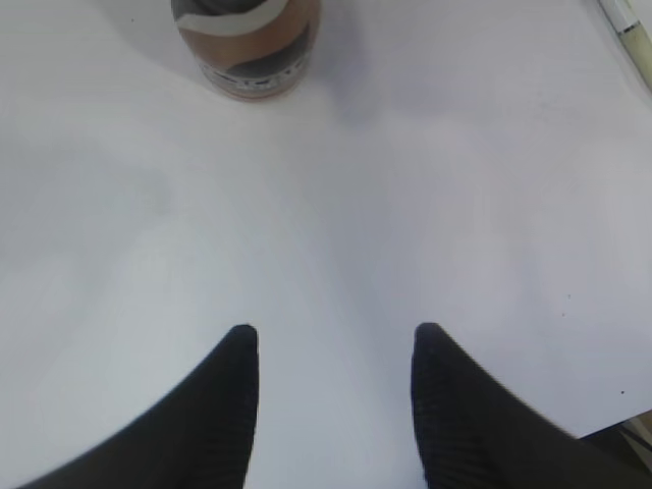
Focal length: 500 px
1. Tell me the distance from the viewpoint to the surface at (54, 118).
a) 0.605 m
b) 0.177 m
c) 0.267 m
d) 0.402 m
c)
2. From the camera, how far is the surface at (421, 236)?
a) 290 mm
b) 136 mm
a)
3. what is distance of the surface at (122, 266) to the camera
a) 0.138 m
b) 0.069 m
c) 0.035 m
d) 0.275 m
d)
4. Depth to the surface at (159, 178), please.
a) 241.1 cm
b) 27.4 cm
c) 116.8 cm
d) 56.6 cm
b)
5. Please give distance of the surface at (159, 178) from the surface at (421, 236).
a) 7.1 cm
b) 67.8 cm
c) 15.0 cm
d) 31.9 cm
c)
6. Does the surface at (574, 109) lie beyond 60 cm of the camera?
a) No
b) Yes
a)
